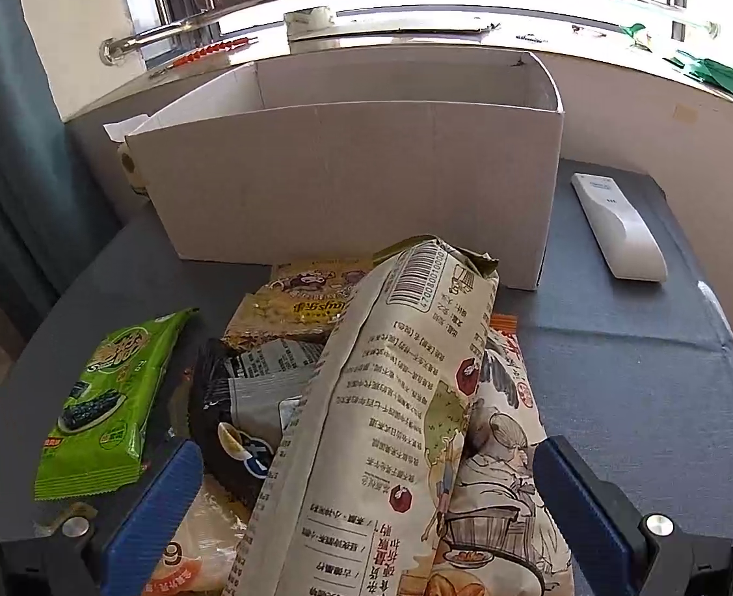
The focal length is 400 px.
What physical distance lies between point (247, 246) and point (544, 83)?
247 millimetres

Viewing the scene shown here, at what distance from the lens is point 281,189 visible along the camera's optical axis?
0.799ft

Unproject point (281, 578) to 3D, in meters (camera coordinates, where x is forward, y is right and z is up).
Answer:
(0.078, -0.021, -0.067)

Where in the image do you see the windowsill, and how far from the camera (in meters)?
(609, 68), 0.303 meters

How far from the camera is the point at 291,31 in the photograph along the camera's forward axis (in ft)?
1.96

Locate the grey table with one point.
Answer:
[631, 397]

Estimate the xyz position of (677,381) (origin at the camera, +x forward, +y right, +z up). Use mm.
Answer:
(180, 184, -45)

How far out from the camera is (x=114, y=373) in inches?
7.83

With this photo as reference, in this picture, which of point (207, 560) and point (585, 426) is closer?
point (207, 560)

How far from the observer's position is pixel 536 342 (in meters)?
0.22

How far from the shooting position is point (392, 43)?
14.04 inches

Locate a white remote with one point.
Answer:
(618, 228)

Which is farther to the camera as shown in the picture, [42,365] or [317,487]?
[42,365]

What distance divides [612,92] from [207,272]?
42.9 cm

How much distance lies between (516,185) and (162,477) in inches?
7.98

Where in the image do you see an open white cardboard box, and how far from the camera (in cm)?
(345, 176), 22.4 cm

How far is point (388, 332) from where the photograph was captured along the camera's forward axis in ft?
0.38

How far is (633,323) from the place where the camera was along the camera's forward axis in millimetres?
216

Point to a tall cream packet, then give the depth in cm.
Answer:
[371,462], 9.3 cm

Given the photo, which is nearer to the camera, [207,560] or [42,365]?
[207,560]

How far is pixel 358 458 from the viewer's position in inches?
3.66

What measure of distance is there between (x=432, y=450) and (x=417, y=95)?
34.8cm
